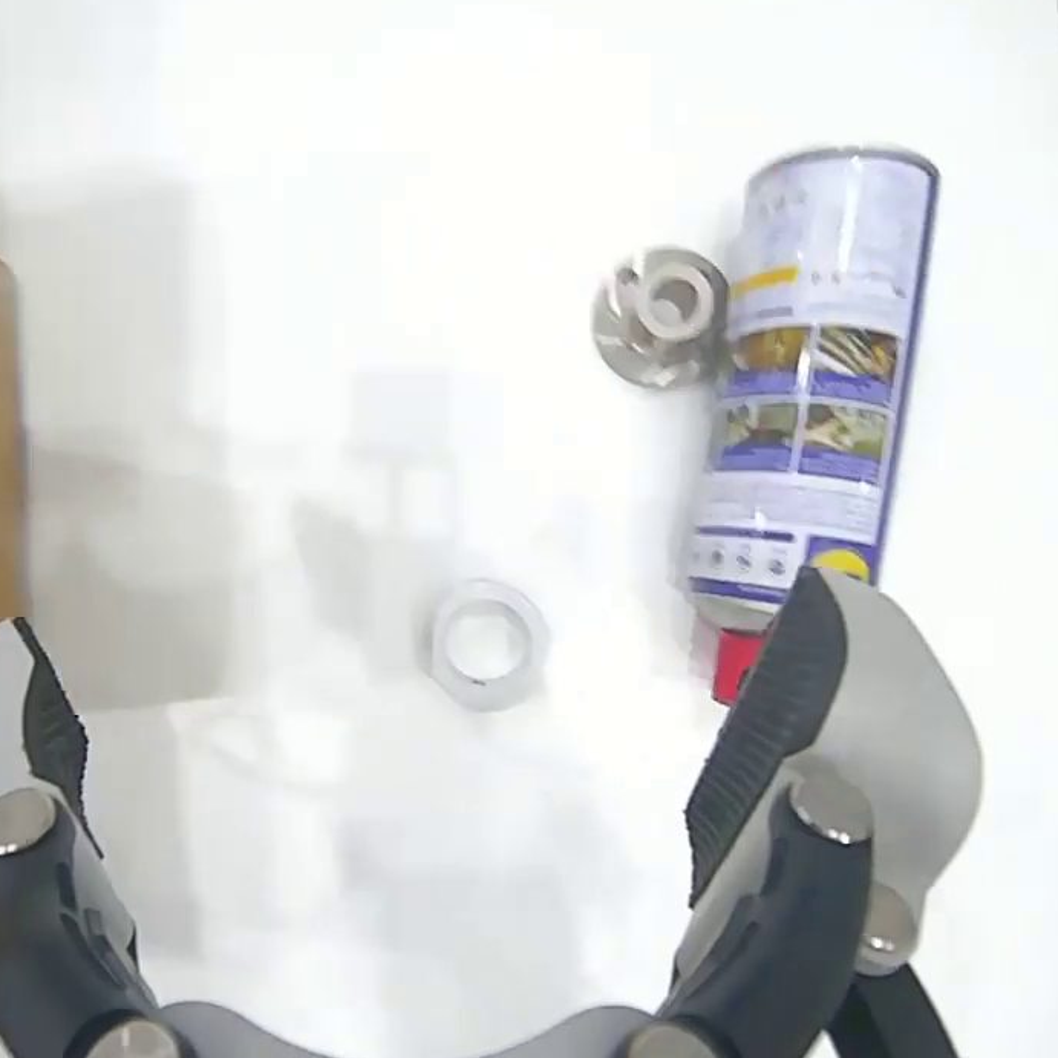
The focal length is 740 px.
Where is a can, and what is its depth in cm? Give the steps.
Position in the image: (815, 394)
Endpoints: (713, 411), (898, 436)
Size in pixels = √((898 − 713)² + (436 − 411)²) = 187 px
True size ≈ 6.1 cm
Distance = focal length × true size ÷ size in pixels = 740 × 6.1 ÷ 187 = 24.1 cm
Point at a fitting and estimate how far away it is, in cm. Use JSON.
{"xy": [659, 319], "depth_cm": 29.4}
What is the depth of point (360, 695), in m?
0.322
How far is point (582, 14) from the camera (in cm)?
29.9
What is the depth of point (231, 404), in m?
0.322
